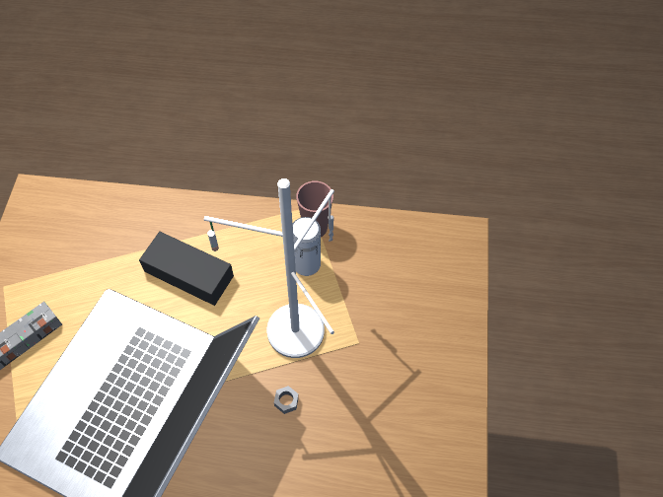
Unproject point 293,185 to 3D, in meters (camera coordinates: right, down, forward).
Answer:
(-0.130, -0.214, 2.485)

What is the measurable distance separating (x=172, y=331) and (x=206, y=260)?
144 mm

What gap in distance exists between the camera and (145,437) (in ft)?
3.968

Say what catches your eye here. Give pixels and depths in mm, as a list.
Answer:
- laptop [121, 401]: 1239 mm
- box [186, 267]: 1326 mm
- cup [313, 200]: 1389 mm

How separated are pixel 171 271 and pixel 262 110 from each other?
1.432 metres

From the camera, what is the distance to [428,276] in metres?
1.381

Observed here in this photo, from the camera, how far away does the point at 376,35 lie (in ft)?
9.296

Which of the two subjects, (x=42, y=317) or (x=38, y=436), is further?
(x=42, y=317)

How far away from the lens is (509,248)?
237.3 cm

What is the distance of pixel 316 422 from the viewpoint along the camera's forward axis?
1.241m

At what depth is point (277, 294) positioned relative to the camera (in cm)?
135.6

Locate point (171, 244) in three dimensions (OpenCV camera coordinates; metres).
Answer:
(-0.300, -0.008, 1.350)

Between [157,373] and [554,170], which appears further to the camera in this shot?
[554,170]

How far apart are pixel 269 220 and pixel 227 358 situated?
40.1 cm

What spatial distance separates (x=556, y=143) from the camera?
2.582m

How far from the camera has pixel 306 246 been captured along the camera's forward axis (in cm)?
127.1

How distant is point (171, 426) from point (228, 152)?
1.532m

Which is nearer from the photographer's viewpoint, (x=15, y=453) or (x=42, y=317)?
(x=15, y=453)
